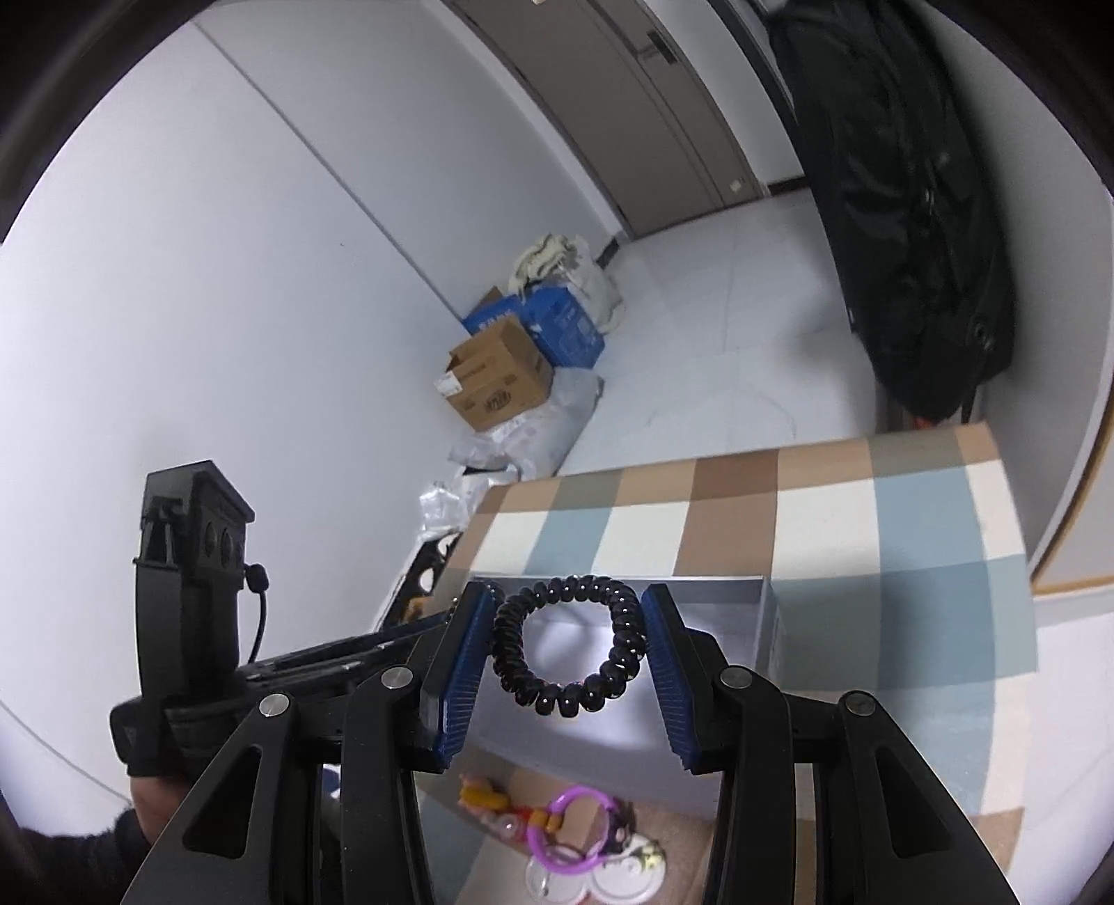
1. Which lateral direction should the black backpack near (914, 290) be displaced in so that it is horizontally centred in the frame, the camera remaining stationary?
left
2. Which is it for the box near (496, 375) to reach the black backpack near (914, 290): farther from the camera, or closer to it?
closer
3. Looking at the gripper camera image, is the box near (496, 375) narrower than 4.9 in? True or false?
False
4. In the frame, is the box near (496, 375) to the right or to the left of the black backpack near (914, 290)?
left
